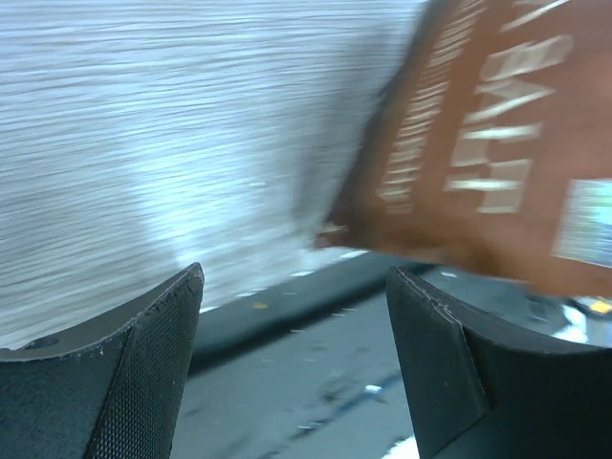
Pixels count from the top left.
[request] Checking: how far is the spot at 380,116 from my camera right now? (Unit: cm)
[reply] around 25 cm
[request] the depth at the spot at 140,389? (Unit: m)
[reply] around 0.09 m
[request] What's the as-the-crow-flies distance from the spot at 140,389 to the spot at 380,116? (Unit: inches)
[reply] around 9 in
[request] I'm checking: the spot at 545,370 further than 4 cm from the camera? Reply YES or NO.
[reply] YES
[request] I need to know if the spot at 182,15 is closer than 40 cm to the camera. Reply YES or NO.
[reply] YES
